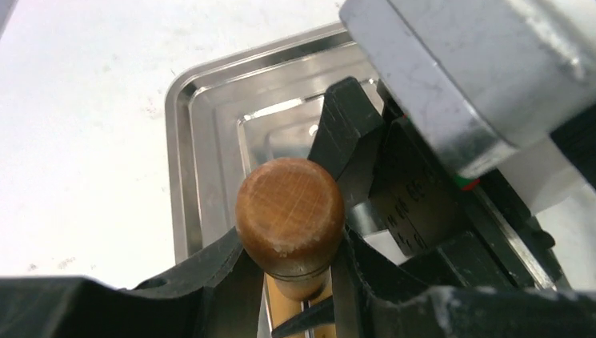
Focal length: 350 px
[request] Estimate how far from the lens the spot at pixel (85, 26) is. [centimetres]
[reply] 42.2 centimetres or so.
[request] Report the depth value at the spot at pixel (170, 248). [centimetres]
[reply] It's roughly 28.5 centimetres from the lens.
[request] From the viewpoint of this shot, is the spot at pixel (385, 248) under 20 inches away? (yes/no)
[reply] yes
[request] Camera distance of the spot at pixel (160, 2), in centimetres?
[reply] Around 41.2 centimetres.
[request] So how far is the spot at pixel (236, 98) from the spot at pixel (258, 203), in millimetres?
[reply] Roughly 261 millimetres.
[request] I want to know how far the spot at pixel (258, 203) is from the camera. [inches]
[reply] Looks like 3.4 inches.
